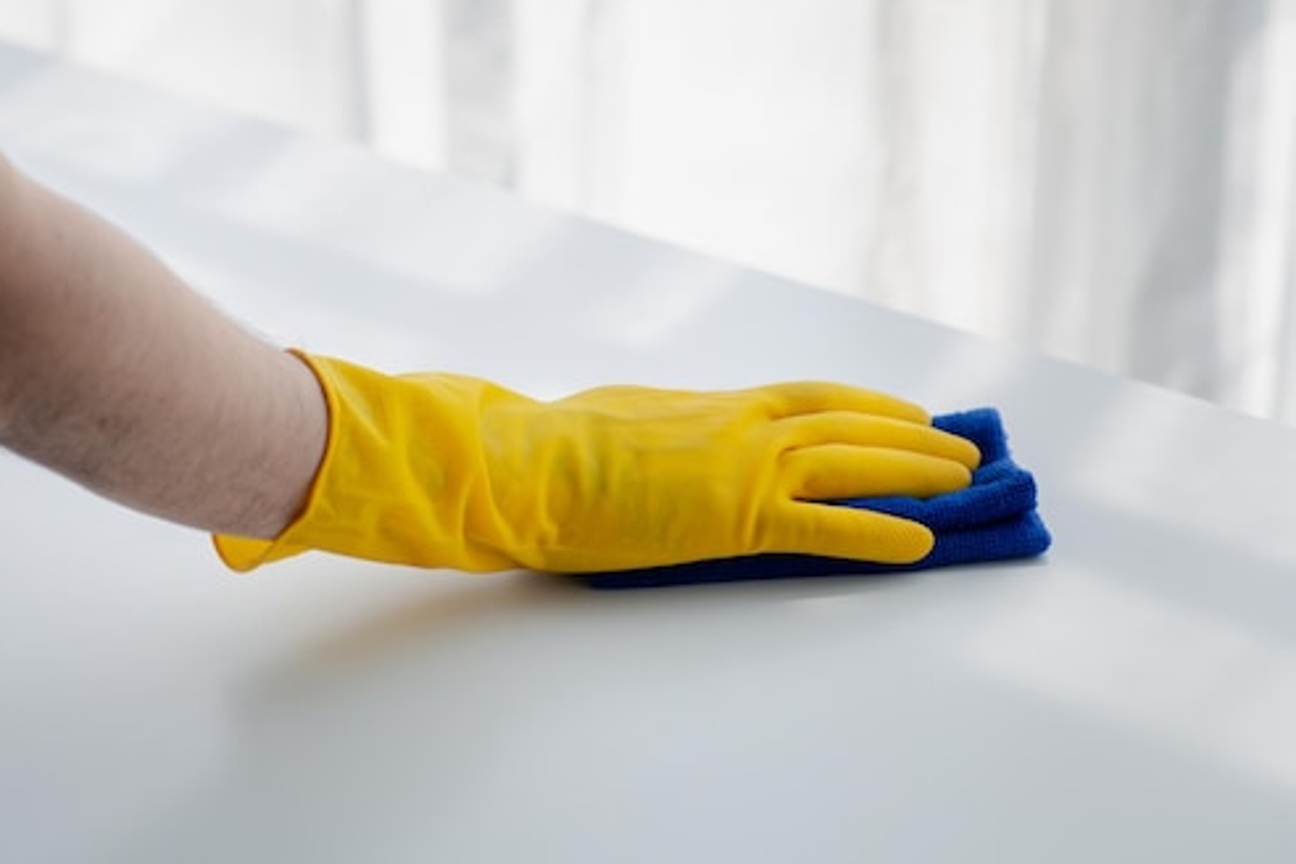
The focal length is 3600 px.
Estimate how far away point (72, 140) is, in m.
1.669
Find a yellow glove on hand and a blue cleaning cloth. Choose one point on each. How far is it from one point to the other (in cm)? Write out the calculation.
Yellow glove on hand: at (607, 478), depth ≈ 131.8 cm
Blue cleaning cloth: at (949, 520), depth ≈ 133.1 cm
Difference in the image plane ≈ 12.8 cm
Depth difference = 133.1 − 131.8 = 1.3 cm
Straight-line distance = √(difference in the image plane² + depth difference²) = √(12.8² + 1.3²) = 12.9 cm
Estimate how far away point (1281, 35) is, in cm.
170.1
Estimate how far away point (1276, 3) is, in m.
1.695
